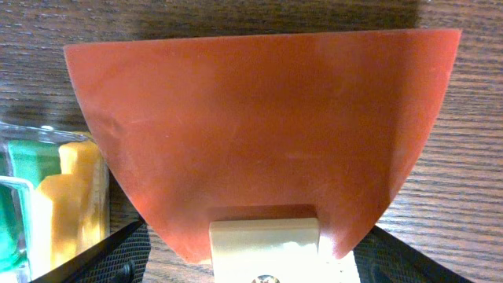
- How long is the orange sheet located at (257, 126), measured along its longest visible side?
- Tip to tip, the orange sheet located at (257, 126) measures about 9.1 centimetres.
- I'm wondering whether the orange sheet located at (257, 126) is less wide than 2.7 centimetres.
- No
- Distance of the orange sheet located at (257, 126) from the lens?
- Relative to the camera, the orange sheet located at (257, 126) sits at a depth of 7.0 centimetres.
